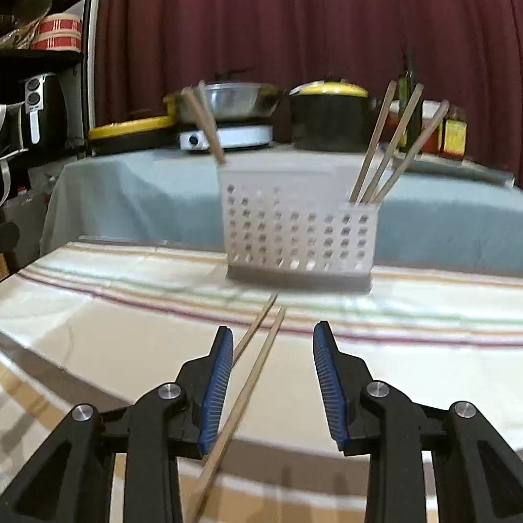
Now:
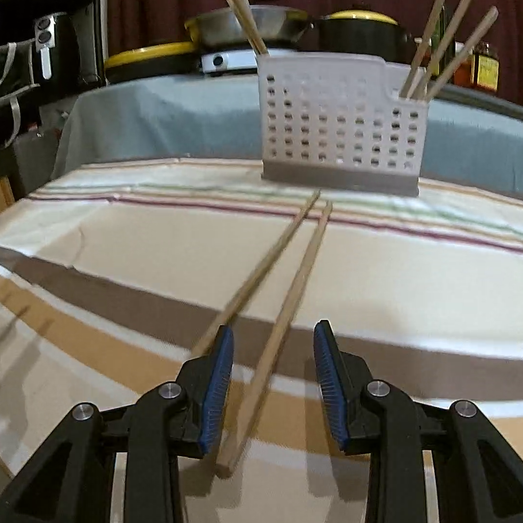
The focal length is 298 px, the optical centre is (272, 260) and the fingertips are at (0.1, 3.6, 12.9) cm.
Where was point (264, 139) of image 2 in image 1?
[226, 243]
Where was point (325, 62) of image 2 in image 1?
[278, 175]
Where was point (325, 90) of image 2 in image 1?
[280, 200]
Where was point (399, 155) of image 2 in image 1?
[350, 257]
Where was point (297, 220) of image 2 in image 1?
[251, 329]
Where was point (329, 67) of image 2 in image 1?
[282, 178]
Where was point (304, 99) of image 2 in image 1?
[260, 208]
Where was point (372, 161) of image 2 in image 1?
[324, 264]
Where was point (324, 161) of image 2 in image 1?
[281, 265]
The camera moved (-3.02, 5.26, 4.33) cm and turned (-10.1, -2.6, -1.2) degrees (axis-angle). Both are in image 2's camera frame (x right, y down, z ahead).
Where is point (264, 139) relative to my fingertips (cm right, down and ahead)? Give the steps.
Same point in image 1: (226, 243)
Lens distortion: too large to triangulate
Depth ≈ 32.2 cm
Right of the camera ≈ -0.9 cm
Down from the camera ≈ -14.0 cm
From the fingertips = (right, down, depth) − fingertips = (-0.9, -14.0, 32.2) − (0.1, 3.6, 12.9) = (-1.0, -17.6, 19.3) cm
Is that point where the fingertips would close? no
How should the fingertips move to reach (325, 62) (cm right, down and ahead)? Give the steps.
Same point in image 1: (278, 175)
Lens distortion: too large to triangulate
Depth ≈ 24.6 cm
Right of the camera ≈ 5.3 cm
Down from the camera ≈ -19.8 cm
From the fingertips = (right, down, depth) − fingertips = (5.3, -19.8, 24.6) − (0.1, 3.6, 12.9) = (5.2, -23.4, 11.7) cm
Is that point where the fingertips would close? no
